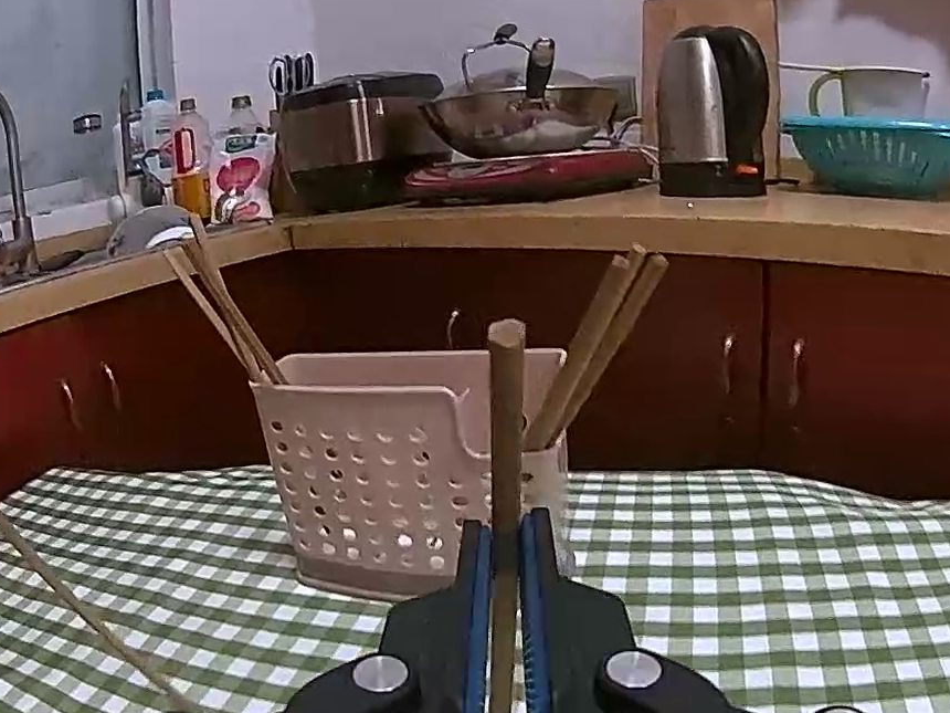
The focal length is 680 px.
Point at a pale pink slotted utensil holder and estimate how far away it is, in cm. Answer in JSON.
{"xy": [377, 446], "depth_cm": 37.5}
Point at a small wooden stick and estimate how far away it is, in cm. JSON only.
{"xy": [506, 341], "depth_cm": 10.3}
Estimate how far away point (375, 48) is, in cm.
151.9
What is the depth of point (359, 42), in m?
1.543
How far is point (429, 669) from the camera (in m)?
0.080
